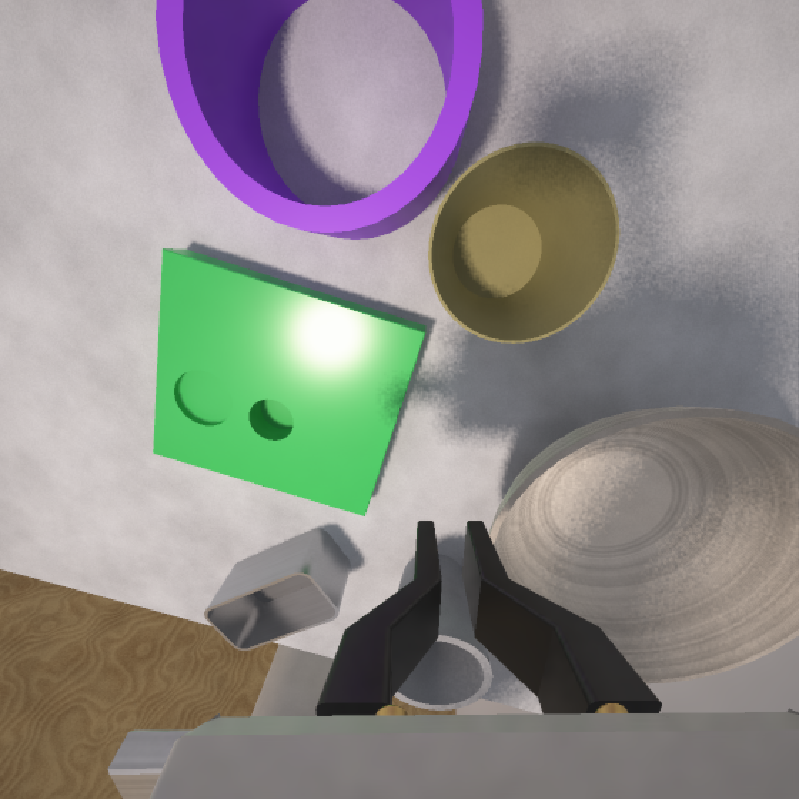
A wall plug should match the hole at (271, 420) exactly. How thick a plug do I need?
2.3 cm.
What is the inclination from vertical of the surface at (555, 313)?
12°.
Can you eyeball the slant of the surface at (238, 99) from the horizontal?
90°.
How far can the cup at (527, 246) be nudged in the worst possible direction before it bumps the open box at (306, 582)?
15.2 cm.
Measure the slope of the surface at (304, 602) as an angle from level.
90°.
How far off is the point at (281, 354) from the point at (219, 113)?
8.7 cm.
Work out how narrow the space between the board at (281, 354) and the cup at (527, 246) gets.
2.0 cm.
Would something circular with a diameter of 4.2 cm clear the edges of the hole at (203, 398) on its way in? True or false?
False.
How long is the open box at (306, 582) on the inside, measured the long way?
7.3 cm.
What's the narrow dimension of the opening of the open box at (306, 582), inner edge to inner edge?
3.5 cm.
